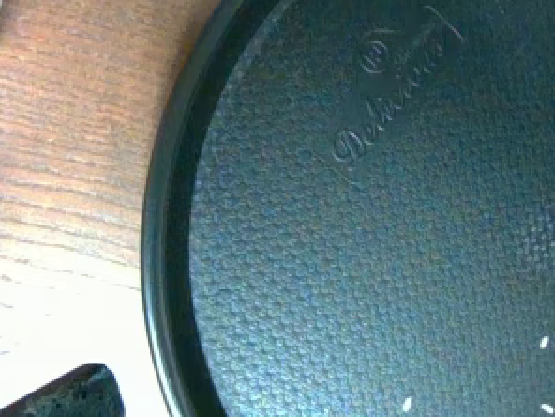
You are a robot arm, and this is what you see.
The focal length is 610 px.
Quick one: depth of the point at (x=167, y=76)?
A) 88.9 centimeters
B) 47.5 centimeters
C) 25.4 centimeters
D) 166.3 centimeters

C)

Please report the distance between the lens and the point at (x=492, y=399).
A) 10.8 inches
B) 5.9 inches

A)

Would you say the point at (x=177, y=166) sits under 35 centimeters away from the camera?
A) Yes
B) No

A)

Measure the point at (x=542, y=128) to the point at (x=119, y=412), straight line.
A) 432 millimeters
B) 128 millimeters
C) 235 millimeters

C)

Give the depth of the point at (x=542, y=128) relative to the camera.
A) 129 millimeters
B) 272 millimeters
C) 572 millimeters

B)

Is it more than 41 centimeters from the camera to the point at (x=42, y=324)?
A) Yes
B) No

B)

